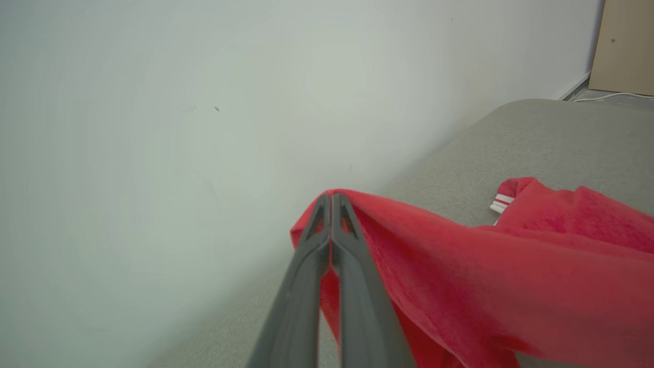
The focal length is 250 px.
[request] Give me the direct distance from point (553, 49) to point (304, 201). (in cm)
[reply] As the crow flies, point (553, 49) to point (304, 201) is 99.6cm.
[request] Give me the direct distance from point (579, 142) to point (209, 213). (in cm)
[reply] As the crow flies, point (579, 142) to point (209, 213) is 65.9cm.
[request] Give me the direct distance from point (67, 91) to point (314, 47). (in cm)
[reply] As the crow flies, point (67, 91) to point (314, 47) is 35.5cm.
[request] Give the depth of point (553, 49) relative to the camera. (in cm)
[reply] From where the picture was taken, point (553, 49) is about 80.1cm away.
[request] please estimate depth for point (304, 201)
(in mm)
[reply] The range from the camera to point (304, 201) is 518mm.
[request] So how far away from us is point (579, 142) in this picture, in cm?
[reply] The depth of point (579, 142) is 41.4cm.
